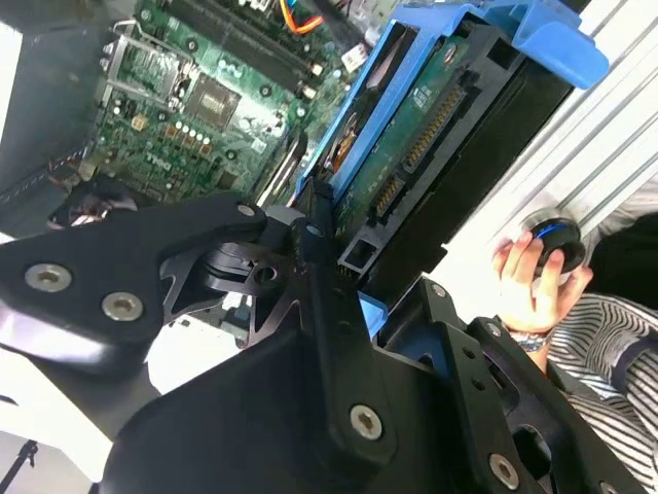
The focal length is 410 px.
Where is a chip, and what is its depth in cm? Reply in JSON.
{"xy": [213, 102], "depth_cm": 39.0}
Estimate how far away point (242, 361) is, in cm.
7.2
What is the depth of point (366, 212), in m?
0.12
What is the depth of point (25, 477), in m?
1.18
